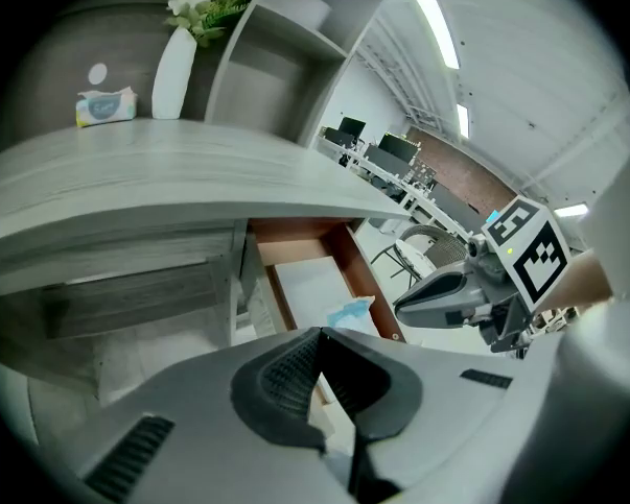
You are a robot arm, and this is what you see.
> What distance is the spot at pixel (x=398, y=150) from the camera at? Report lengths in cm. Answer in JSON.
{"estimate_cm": 193.8}
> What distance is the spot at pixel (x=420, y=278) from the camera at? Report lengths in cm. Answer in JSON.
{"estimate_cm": 81.1}
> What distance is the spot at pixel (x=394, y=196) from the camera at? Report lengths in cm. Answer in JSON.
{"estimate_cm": 264.5}
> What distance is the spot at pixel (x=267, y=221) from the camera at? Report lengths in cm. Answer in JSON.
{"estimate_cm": 18.0}
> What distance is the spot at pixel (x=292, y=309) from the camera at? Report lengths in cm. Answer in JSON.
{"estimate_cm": 19.2}
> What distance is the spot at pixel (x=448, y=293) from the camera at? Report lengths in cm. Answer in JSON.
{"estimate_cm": 13.4}
